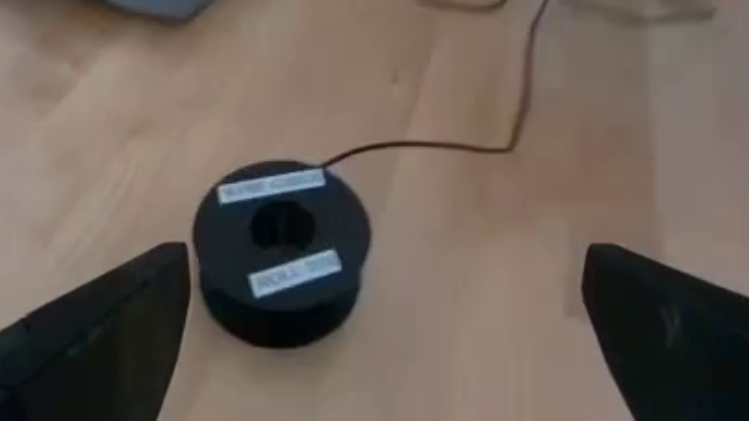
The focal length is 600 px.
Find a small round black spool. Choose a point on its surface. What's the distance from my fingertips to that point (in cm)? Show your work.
Where the fingertips would meet: pixel (385, 271), depth: about 11.0 cm
Small round black spool: pixel (258, 234), depth: about 23.2 cm
Forward = object depth - fingertip depth = 23.2 - 11.0 = 12.2 cm
Right of the fingertips: about -3.8 cm
Down from the fingertips: about 0.7 cm
Total distance = sqrt(forward^2 + right^2 + down^2) = sqrt(12.2^2 + (-3.8)^2 + 0.7^2) = 12.8 cm
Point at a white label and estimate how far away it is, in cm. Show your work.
Location: (308, 269)
Edge pixels: (251, 287), (338, 258)
Apparent span = sqrt((338 - 251)^2 + (287 - 258)^2) = 92 px
Physical span: about 3.4 cm
Distance from the camera = focal length * physical span / apparent span = 600 * 3.4 / 92 = 22.2 cm
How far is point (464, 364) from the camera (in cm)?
23.7
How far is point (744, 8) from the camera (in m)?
0.424
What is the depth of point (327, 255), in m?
0.225
